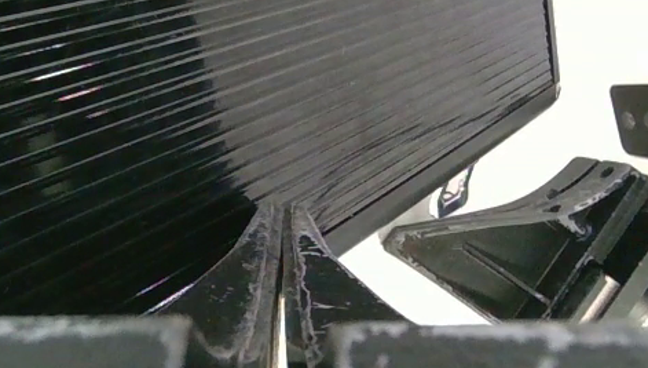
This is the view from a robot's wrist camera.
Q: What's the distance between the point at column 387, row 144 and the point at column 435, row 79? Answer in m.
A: 0.034m.
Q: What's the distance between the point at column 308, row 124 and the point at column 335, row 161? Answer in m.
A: 0.015m.
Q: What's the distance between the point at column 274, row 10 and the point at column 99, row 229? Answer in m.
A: 0.069m.
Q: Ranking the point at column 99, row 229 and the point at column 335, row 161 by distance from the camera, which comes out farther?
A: The point at column 335, row 161.
